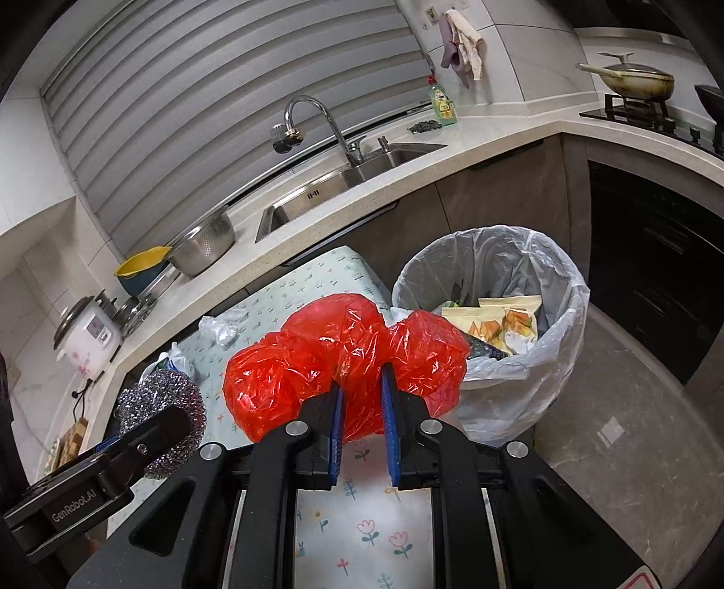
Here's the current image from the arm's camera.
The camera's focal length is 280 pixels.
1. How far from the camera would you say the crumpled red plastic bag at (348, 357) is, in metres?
approximately 0.109 m
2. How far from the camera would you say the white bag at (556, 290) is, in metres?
approximately 0.328 m
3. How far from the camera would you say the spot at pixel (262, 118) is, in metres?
approximately 0.880 m
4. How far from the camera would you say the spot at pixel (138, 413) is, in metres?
approximately 0.111 m
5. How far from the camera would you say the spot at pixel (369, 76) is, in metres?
approximately 0.889 m
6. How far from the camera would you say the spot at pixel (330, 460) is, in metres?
approximately 0.065 m
